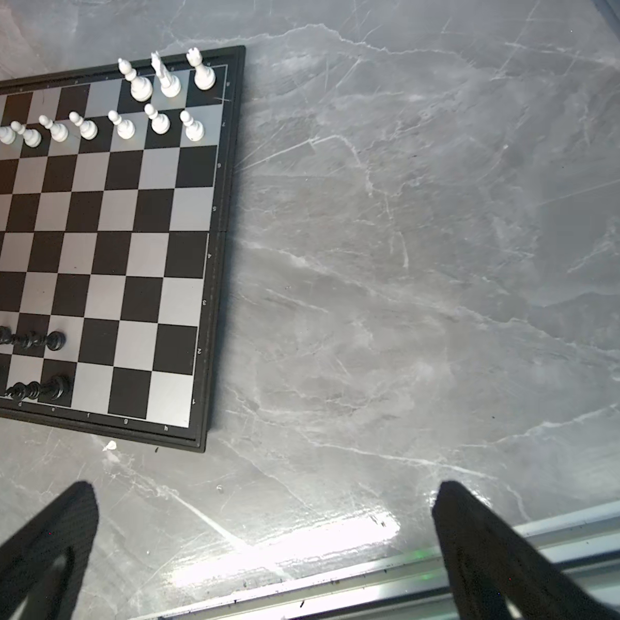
<question>To avoid the glossy black chessman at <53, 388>, does the gripper go right or left?</question>
<answer>Right.</answer>
<question>To line up sideways with the board at <84, 229>, should the gripper move to the left or to the right?</question>
<answer>Left.</answer>
<question>Judging by the image, which way, down or up, should the board at <84, 229> go to reach the glossy black chessman?</question>
<answer>Down.</answer>
<question>If the camera-carrying gripper advances 37 cm, do the fingertips travel past the point even with the glossy black chessman?</question>
<answer>Yes.</answer>
